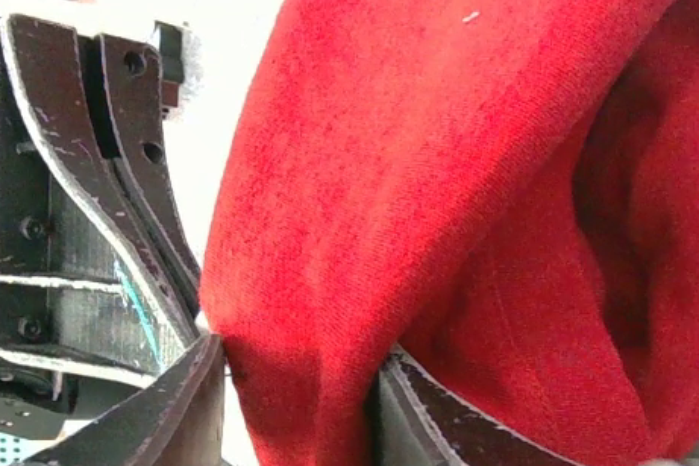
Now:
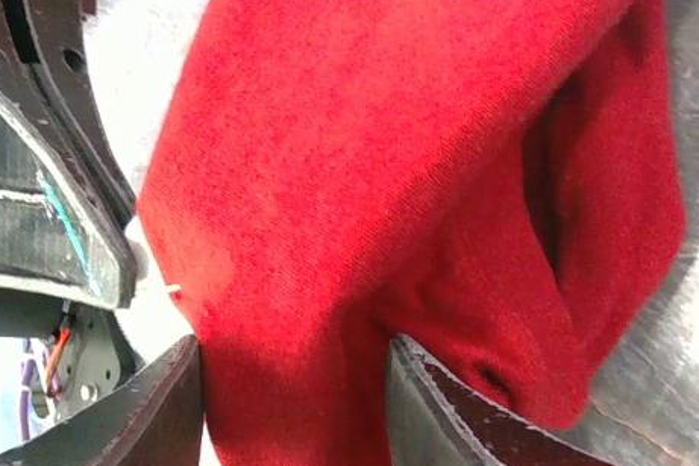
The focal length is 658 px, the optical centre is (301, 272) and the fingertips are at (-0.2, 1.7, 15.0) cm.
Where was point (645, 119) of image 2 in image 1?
out of view
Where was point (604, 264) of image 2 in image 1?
out of view
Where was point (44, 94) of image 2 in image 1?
[123, 187]
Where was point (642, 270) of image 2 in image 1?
out of view
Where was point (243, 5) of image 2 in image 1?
[288, 77]
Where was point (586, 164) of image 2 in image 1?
[668, 192]
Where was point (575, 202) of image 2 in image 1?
[659, 234]
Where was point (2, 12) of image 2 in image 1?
[87, 113]
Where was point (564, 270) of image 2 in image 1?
[653, 309]
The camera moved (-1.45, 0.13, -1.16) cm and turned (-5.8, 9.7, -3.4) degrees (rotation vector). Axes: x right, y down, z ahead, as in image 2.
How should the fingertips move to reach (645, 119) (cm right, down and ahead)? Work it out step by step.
Match in image 1: out of view, so can't triangulate
Depth by eye ~ 15.5 cm
Right of the camera = (x - centre x) * depth / focal length = (645 - 301) * 15.5 / 658 = 8.1 cm
Down from the camera = (y - centre y) * depth / focal length = (119 - 272) * 15.5 / 658 = -3.6 cm
Offset = (right, down, depth) - fingertips = (8.1, -3.6, 15.5) - (-0.2, 1.7, 15.0) = (8.3, -5.3, 0.5) cm
Between the fingers? no
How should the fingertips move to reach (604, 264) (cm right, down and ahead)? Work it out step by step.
Match in image 1: out of view, so can't triangulate
Depth by eye ~ 15.6 cm
Right of the camera = (x - centre x) * depth / focal length = (604 - 301) * 15.6 / 658 = 7.2 cm
Down from the camera = (y - centre y) * depth / focal length = (264 - 272) * 15.6 / 658 = -0.2 cm
Offset = (right, down, depth) - fingertips = (7.2, -0.2, 15.6) - (-0.2, 1.7, 15.0) = (7.4, -1.9, 0.6) cm
Between the fingers? no
